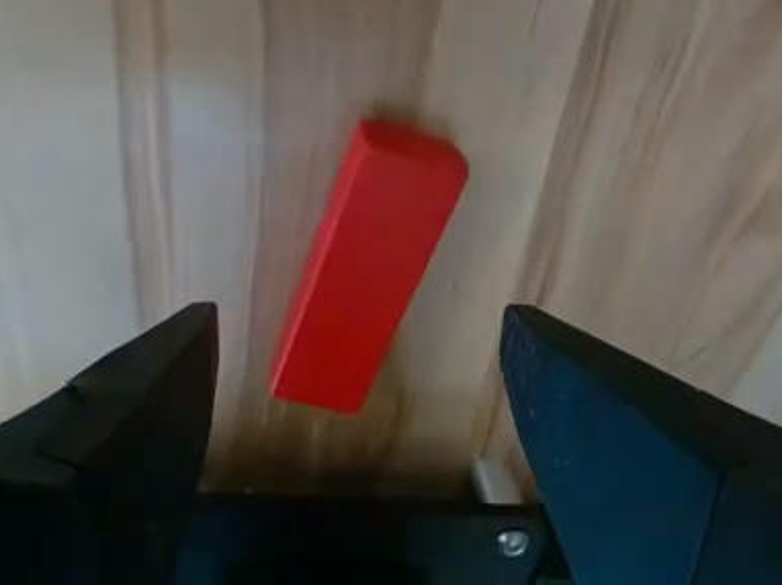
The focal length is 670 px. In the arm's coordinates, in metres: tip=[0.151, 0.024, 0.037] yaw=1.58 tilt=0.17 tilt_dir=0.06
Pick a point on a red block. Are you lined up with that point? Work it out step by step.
Red block: at (400, 178)
Where the gripper would land: (355, 205)
Offset right in the image ≈ 0.009 m
Offset up in the image ≈ 0.007 m
Image right, in the arm's axes = (cos(yaw), sin(yaw)) = (cos(1.58), sin(1.58)) = (-0.009, 1.000)
Image up, in the arm's axes = (-sin(yaw), cos(yaw)) = (-1.000, -0.009)
Move = offset right · image right + offset up · image up = 0.009 · (-0.009, 1.000) + 0.007 · (-1.000, -0.009) = (-0.007, 0.009) m
Target = tip + move = (0.151, 0.024) + (-0.007, 0.009) = (0.144, 0.033) m
Distance to move = √((-0.007)² + 0.009²) = 0.011 m
Lined up (within 0.02 m)? 0.011 < 0.02, so yes
